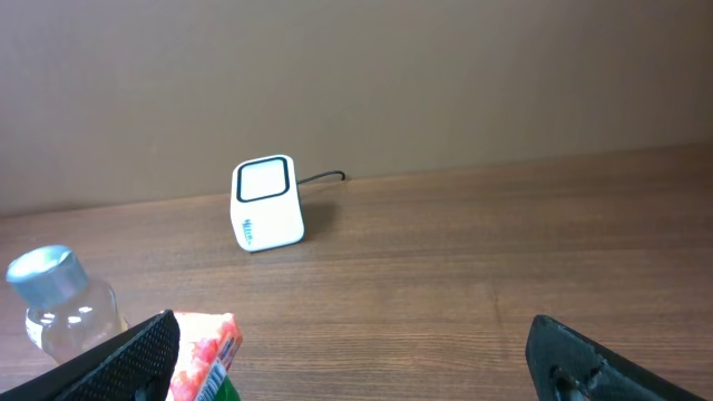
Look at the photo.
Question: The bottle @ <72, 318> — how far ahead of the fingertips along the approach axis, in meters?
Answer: 0.087 meters.

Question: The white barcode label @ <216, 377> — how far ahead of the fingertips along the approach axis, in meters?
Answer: 0.063 meters.

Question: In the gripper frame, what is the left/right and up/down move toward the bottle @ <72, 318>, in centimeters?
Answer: Left by 16.3 centimeters / down by 7.7 centimeters.

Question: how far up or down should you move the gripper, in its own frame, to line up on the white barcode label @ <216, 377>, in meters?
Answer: Down by 0.095 meters.

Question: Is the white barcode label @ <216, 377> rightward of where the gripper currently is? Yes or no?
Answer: No.

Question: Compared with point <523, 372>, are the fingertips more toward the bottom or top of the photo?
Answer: Top.

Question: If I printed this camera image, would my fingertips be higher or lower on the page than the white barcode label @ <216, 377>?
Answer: Higher.

